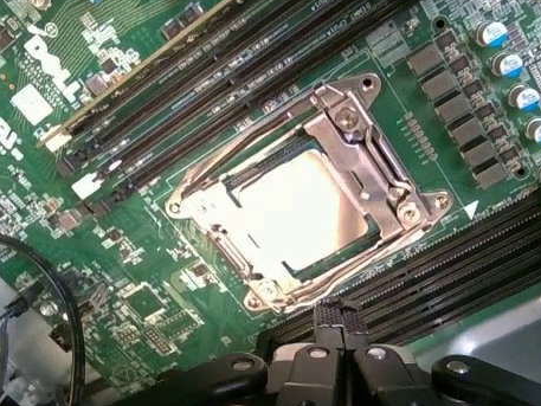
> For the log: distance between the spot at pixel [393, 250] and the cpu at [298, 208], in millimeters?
The spot at pixel [393, 250] and the cpu at [298, 208] sit about 45 mm from each other.
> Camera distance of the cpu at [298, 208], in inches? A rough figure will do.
The camera sees the cpu at [298, 208] at a depth of 7 in.
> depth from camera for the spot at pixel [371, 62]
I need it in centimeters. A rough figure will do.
From the viewpoint of this photo, the spot at pixel [371, 62] is 16 cm away.
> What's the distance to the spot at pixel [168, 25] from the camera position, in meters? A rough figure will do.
From where the picture was taken, the spot at pixel [168, 25] is about 0.17 m away.
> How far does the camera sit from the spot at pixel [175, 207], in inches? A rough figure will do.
The distance between the lens and the spot at pixel [175, 207] is 8 in.
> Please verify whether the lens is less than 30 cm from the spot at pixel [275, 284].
yep
